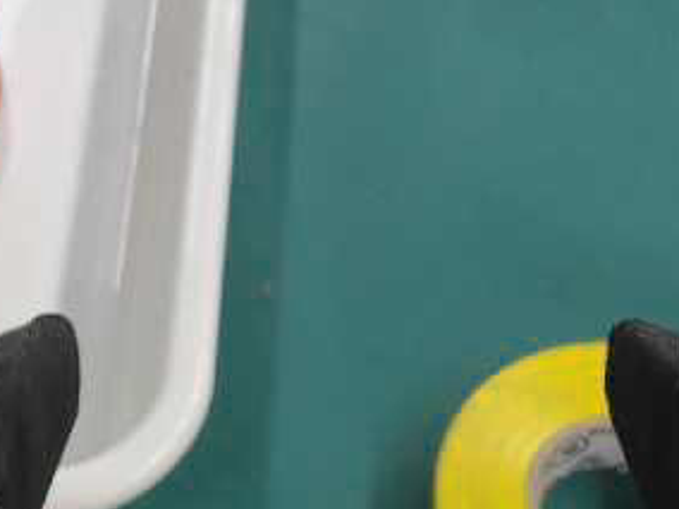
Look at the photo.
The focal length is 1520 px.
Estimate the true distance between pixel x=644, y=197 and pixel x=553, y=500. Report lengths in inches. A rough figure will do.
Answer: 4
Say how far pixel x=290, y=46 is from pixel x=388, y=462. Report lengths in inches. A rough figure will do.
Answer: 5
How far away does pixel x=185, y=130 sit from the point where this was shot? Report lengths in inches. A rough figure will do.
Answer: 14
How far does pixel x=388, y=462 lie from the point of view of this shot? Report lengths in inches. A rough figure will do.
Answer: 13
